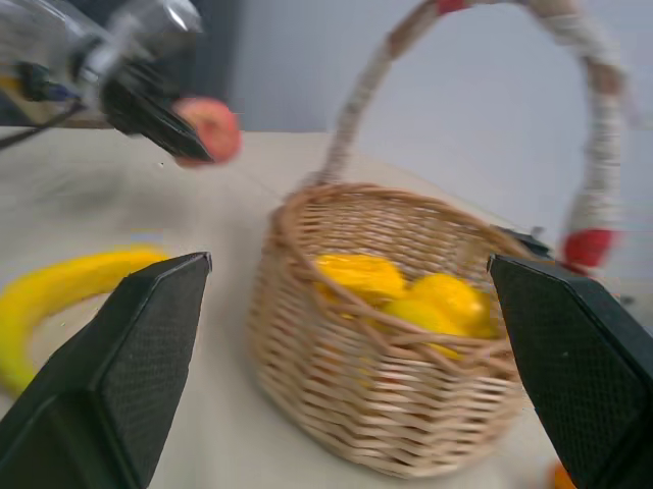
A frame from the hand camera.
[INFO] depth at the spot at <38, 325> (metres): 0.25
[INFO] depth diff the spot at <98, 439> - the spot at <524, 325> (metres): -0.03
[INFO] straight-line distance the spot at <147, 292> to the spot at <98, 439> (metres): 0.02
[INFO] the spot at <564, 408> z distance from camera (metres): 0.07
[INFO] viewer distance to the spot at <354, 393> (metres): 0.20
